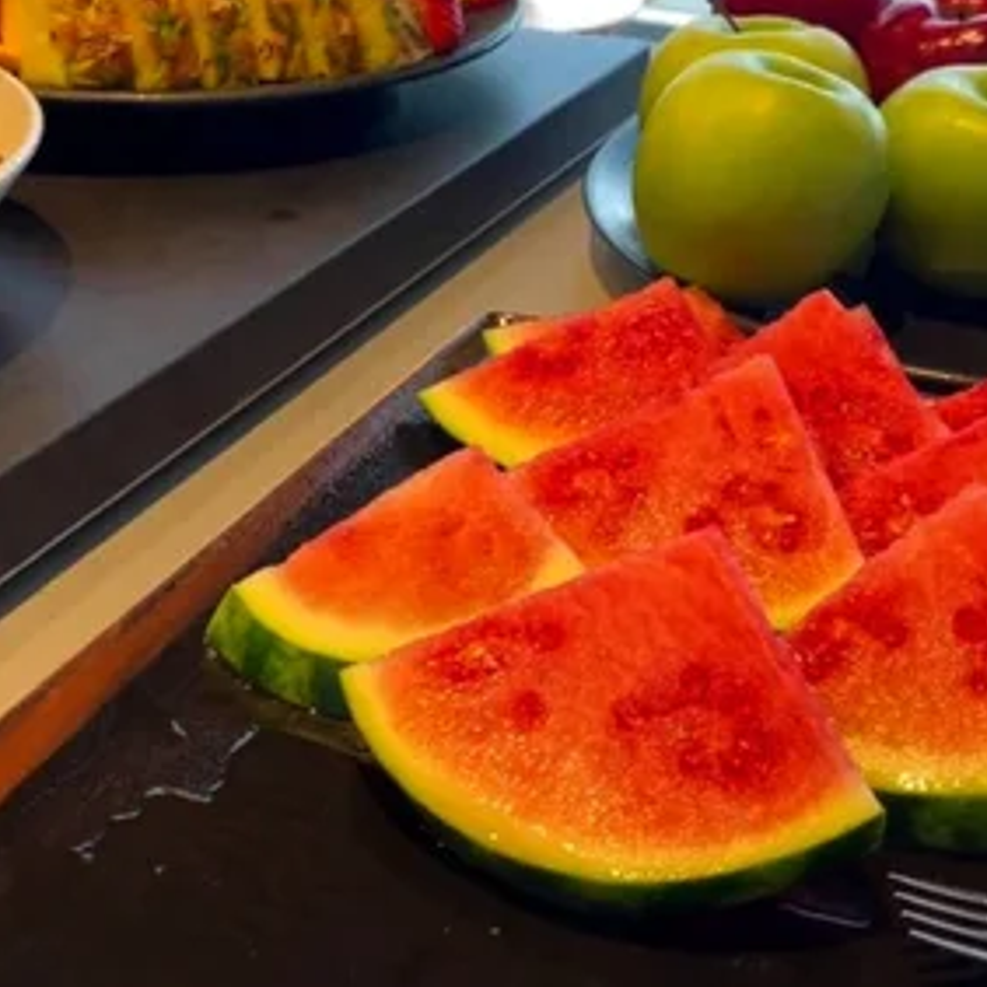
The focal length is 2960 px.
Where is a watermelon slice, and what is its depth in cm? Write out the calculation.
Pixel: (624, 743)
Opposite edges: (344, 687), (869, 792)
Apparent size = √((869 - 344)² + (792 - 687)²) = 535 px
Real size ≈ 11.8 cm
Distance from the camera = focal length · real size / apparent size = 2960 · 11.8 / 535 = 65.3 cm
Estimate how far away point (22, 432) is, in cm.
74.5
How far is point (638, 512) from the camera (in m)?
0.737
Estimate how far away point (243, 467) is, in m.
0.805
